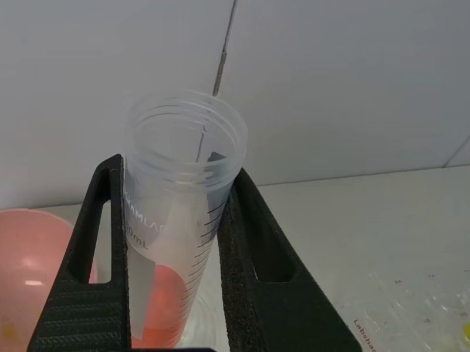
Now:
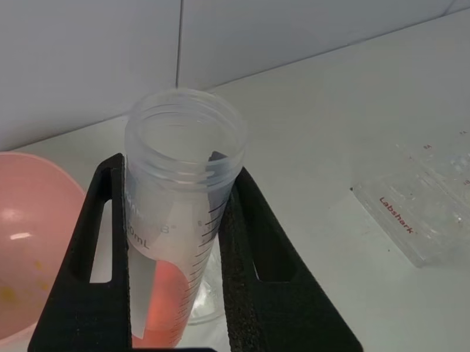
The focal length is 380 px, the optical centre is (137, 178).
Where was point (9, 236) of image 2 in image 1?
[24, 281]
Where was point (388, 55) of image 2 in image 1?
[383, 192]
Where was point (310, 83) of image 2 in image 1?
[309, 202]
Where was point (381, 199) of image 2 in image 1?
[352, 320]
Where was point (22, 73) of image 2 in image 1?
[67, 150]
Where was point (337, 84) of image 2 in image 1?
[332, 208]
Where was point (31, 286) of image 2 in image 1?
[31, 329]
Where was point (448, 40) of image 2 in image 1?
[439, 189]
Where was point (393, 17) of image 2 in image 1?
[391, 160]
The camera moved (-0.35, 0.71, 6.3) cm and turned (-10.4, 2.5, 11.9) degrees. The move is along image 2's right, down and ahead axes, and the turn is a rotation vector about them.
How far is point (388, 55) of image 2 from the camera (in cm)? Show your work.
Same point in image 1: (383, 192)
Lens distortion: small
Without the rotation = (383, 192) rotated by (10.4, -2.5, -11.9) degrees = (356, 74)
Parallax in x = 356 - 388 = -32 px
Pixels from centre = 356 - 137 = 219 px
Depth = (focal length · move right - pixels from centre · move ahead) / parallax = (380 · (-0.35) - 219 · 6.3) / (-32) = (-133 - 1379.7) / (-32) = -1512.7 / (-32) = 47.3 cm
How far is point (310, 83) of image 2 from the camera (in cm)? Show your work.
Same point in image 1: (309, 202)
Lens distortion: small
Without the rotation = (309, 202) rotated by (10.4, -2.5, -11.9) degrees = (286, 99)
Parallax in x = 286 - 310 = -24 px
Pixels from centre = 286 - 137 = 149 px
Depth = (focal length · move right - pixels from centre · move ahead) / parallax = (380 · (-0.35) - 149 · 6.3) / (-24) = (-133 - 938.7) / (-24) = -1071.7 / (-24) = 44.7 cm
